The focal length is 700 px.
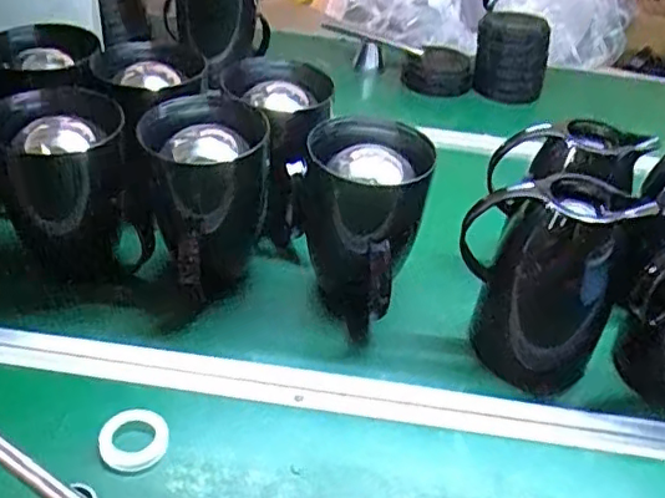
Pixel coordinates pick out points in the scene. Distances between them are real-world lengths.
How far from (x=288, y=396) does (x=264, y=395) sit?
2.3 centimetres

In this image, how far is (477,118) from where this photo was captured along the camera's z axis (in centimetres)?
133.1

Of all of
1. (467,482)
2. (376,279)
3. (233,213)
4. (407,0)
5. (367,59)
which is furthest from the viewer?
(407,0)

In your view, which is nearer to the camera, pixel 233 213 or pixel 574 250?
pixel 574 250

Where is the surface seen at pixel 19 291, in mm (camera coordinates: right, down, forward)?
(-385, 53, 863)

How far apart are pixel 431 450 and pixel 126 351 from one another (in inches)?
12.33

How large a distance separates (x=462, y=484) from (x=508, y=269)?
209mm

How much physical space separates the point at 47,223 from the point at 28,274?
3.78 inches

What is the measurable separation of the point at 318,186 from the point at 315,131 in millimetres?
84

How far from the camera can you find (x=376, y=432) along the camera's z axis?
66.4cm

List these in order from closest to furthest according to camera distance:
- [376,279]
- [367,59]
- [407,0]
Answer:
[376,279], [367,59], [407,0]

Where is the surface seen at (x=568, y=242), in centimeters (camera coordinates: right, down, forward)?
(22.3, -0.6, 66.3)

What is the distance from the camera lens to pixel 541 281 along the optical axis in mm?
677

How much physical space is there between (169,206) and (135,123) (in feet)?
0.32

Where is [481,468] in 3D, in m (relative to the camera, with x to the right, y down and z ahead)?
(0.136, 0.201, 0.644)

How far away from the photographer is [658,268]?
0.66 meters

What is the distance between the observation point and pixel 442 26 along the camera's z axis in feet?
6.38

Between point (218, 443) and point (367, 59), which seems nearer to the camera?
point (218, 443)

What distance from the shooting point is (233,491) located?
59.8 centimetres

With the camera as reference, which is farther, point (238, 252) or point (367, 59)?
point (367, 59)

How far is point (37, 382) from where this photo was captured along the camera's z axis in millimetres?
667

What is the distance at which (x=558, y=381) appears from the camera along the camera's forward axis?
727mm

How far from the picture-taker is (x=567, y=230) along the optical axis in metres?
0.66
